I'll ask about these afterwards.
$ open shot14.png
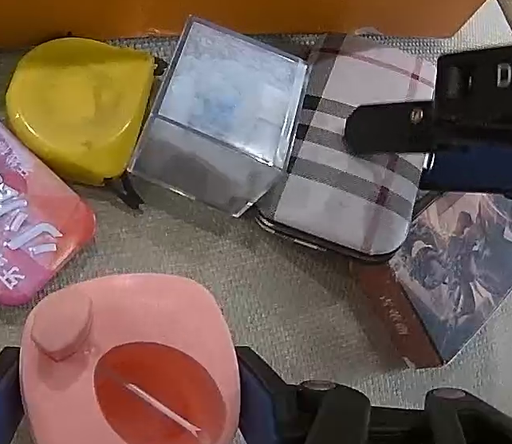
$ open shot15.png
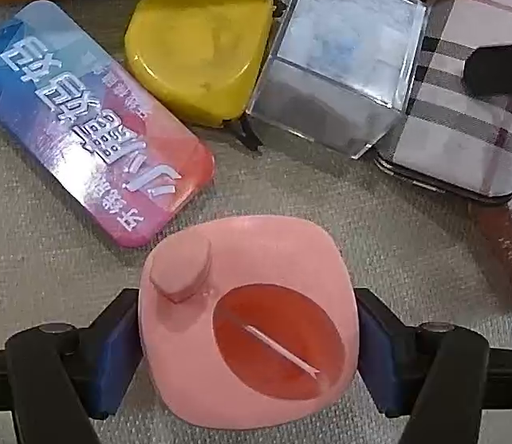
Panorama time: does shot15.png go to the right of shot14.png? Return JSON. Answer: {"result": "no"}
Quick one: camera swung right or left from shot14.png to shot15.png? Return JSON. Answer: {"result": "left"}
